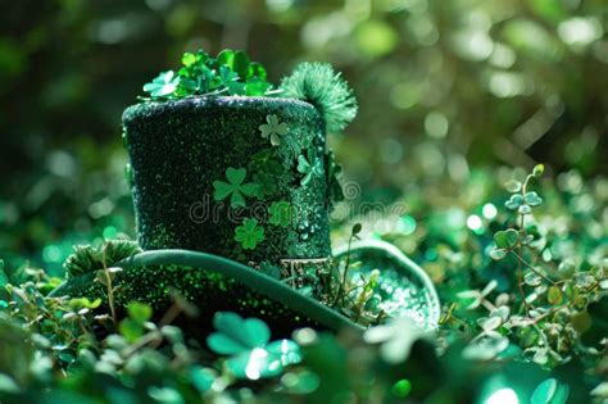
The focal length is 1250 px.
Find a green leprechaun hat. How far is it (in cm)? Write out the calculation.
Location: (245, 204)
Edges: (126, 112), (430, 327)
Apparent size = √((430 − 126)² + (327 − 112)²) = 372 px
Real size ≈ 18.7 cm
Depth = focal length × real size ÷ apparent size = 1250 × 18.7 ÷ 372 = 62.8 cm
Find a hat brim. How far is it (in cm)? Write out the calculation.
Location: (216, 290)
Edges: (58, 286), (431, 321)
Apparent size = √((431 − 58)² + (321 − 286)²) = 375 px
Real size ≈ 17.1 cm
Depth = focal length × real size ÷ apparent size = 1250 × 17.1 ÷ 375 = 57.0 cm
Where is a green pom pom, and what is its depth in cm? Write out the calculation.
Location: (322, 92)
Edges: (294, 69), (353, 118)
Apparent size = √((353 − 294)² + (118 − 69)²) = 77 px
Real size ≈ 4.2 cm
Depth = focal length × real size ÷ apparent size = 1250 × 4.2 ÷ 77 = 68.2 cm
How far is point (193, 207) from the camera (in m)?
0.63
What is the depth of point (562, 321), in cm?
61.0
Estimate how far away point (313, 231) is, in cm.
65.1
